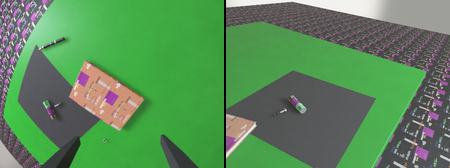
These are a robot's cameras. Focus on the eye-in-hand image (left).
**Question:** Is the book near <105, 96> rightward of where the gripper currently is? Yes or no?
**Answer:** no

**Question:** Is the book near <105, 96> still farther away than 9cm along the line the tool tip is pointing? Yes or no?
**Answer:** yes

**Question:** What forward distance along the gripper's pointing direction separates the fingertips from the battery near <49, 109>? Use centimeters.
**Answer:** 21.3cm

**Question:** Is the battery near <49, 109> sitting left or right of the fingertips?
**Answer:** left

